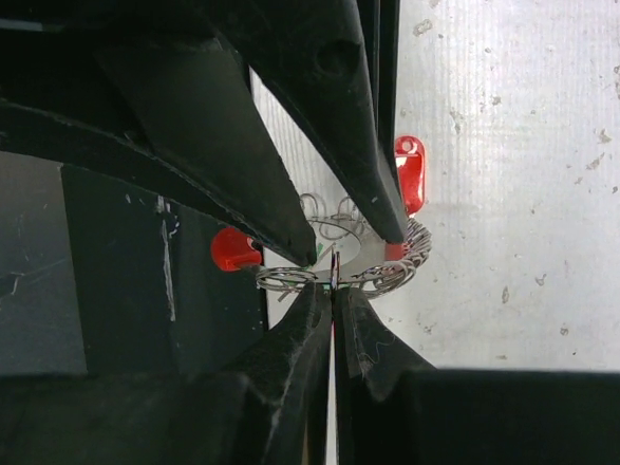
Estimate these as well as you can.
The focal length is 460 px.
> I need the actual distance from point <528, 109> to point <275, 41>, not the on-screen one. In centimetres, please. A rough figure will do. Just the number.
24
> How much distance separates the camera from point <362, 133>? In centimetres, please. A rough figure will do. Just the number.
10
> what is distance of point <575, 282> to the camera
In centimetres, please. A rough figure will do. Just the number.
28
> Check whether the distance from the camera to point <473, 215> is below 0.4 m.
yes
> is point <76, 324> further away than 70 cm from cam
no
